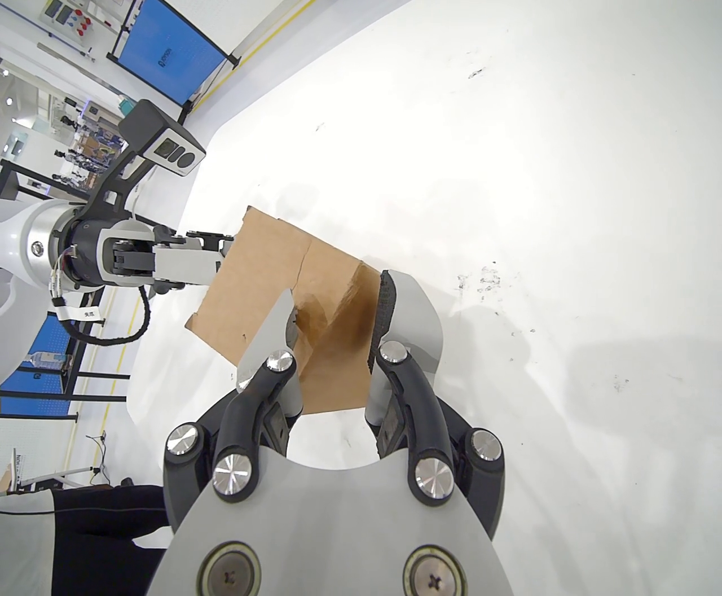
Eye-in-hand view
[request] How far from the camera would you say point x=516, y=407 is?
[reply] 127 mm
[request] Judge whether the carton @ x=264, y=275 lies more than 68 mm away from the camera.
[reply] Yep
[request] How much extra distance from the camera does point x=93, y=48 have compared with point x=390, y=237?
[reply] 2457 mm
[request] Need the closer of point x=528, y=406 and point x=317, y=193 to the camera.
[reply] Point x=528, y=406
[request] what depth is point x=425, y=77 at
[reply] 226 mm
